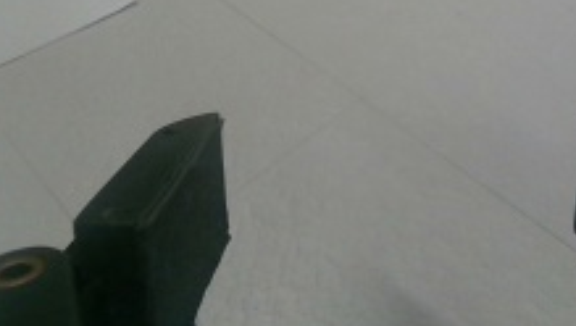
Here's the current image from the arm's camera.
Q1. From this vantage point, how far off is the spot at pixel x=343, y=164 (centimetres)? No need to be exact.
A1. approximately 17 cm

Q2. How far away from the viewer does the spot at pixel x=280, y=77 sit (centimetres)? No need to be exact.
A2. approximately 20 cm

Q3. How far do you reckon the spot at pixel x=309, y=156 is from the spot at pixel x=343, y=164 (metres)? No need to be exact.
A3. approximately 0.01 m

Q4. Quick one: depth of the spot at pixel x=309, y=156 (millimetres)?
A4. approximately 176 mm

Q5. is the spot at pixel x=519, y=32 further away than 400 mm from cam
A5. no

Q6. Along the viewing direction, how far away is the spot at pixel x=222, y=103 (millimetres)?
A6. approximately 192 mm

